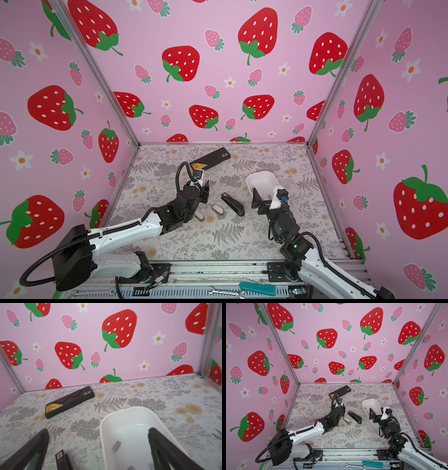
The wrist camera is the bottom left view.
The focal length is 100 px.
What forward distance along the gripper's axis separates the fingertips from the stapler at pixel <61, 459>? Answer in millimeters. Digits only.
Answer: 86
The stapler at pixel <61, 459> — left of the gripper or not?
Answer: Yep.
